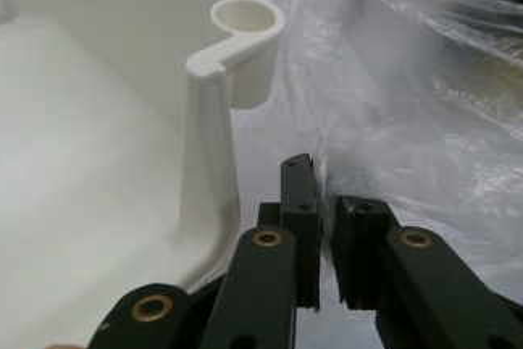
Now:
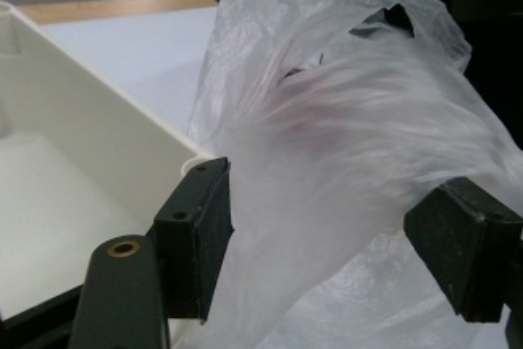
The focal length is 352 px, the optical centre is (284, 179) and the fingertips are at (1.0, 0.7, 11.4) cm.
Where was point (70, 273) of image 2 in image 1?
[90, 189]
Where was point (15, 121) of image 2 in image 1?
[19, 2]
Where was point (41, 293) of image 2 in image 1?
[53, 206]
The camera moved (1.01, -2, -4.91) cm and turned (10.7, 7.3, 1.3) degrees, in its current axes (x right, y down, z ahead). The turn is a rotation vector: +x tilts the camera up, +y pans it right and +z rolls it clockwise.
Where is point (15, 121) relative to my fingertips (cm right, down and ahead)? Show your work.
In image 1: (19, 2)
Lens distortion: small
Corrected for the turn = (19, 2) rotated by (-10.7, -7.3, -1.3) degrees = (-38, 70)
Shift in x = -38 - 15 = -53 px
Pixels from centre = -38 - 284 = -322 px
Depth = (focal length * move right - pixels from centre * move ahead) / shift = (352 * 1.01 - (-322) * (-4.91)) / (-53) = (355.52 - 1581.02) / (-53) = -1225.5 / (-53) = 23.1 cm
Right of the camera: about -17.9 cm
Down from the camera: about -3.8 cm
Offset = (right, down, depth) - fingertips = (-17.9, -3.8, 23.1) - (1.0, 0.7, 11.4) = (-18.9, -4.5, 11.7) cm
Would the fingertips close on that exact spot? no
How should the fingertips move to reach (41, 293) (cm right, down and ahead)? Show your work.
In image 1: (53, 206)
Lens distortion: small
Corrected for the turn = (53, 206) rotated by (-10.7, -7.3, -1.3) degrees = (-26, 287)
Shift in x = -26 - 41 = -67 px
Pixels from centre = -26 - 284 = -310 px
Depth = (focal length * move right - pixels from centre * move ahead) / shift = (352 * 1.01 - (-310) * (-4.91)) / (-67) = (355.52 - 1522.1) / (-67) = -1166.58 / (-67) = 17.4 cm
Right of the camera: about -12.2 cm
Down from the camera: about 5.7 cm
Offset = (right, down, depth) - fingertips = (-12.2, 5.7, 17.4) - (1.0, 0.7, 11.4) = (-13.2, 5.0, 6.0) cm
Would the fingertips close on that exact spot? no
